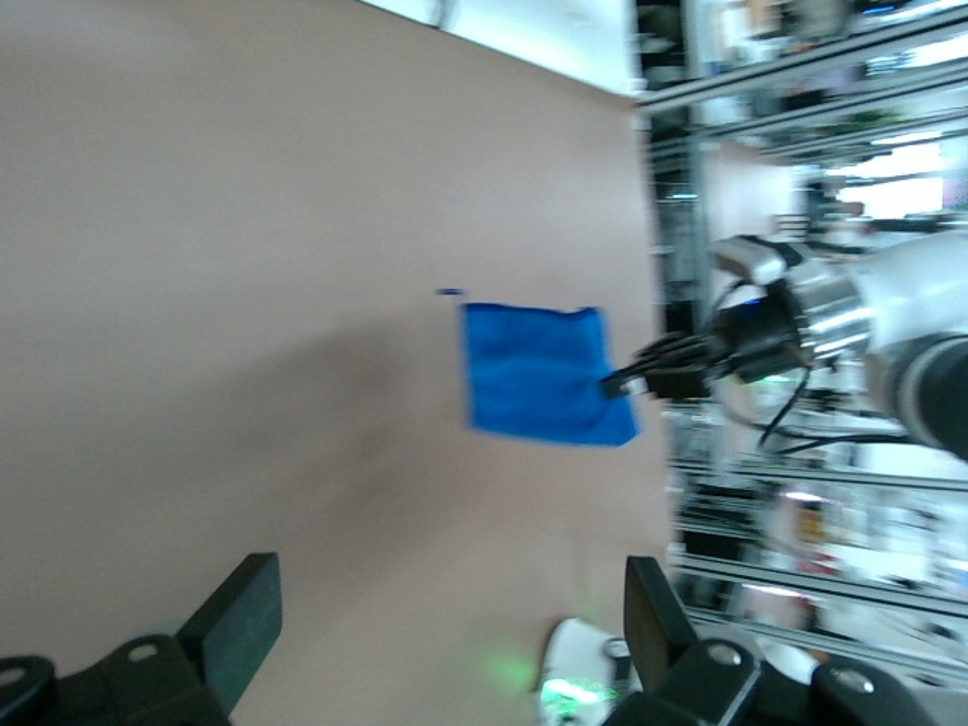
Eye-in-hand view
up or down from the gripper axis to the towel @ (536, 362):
up
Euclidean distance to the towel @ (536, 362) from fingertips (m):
0.392
